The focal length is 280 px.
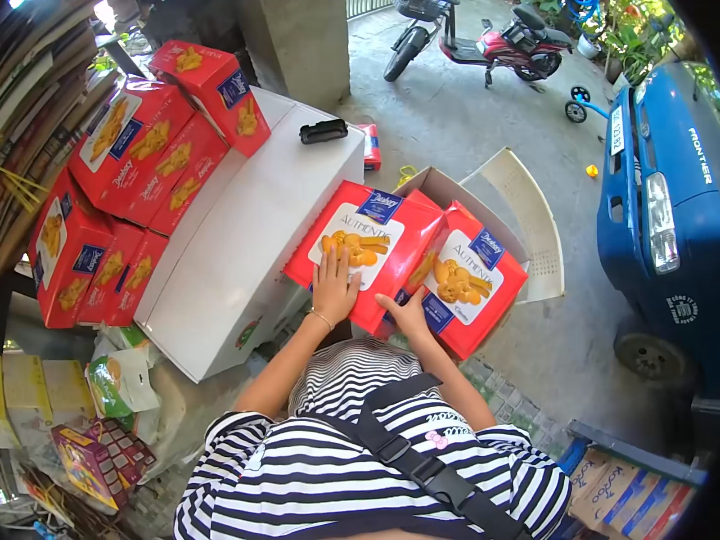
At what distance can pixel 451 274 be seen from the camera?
60.1 centimetres

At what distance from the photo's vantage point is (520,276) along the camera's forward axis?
1.964 feet

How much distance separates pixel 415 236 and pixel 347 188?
0.758 ft

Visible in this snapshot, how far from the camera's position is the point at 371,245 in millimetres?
546

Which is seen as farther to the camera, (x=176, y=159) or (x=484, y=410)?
(x=176, y=159)

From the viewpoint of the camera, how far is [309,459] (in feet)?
0.599

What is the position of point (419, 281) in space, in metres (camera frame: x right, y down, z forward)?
(0.117, 0.022, 0.538)

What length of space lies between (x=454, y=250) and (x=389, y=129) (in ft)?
4.065

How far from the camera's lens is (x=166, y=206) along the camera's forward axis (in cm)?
50.8

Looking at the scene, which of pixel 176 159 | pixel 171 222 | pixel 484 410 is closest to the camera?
pixel 484 410

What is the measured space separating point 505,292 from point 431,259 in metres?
0.224

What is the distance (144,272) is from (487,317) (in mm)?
822

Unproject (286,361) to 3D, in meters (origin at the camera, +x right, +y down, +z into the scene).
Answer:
(-0.116, 0.148, 0.416)

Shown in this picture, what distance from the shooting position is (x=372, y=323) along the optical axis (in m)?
0.492

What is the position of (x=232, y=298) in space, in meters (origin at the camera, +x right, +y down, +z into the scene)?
(-0.275, 0.063, 0.552)

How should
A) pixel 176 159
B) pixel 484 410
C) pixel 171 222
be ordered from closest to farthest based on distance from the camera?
pixel 484 410 < pixel 176 159 < pixel 171 222

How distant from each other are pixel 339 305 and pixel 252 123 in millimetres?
425

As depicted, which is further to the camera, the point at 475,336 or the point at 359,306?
the point at 475,336

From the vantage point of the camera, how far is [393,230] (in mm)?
540

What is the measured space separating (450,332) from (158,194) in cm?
71.7

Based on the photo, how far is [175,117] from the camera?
1.253 feet

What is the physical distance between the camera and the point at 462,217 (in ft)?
2.036

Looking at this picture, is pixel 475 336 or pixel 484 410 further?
pixel 475 336
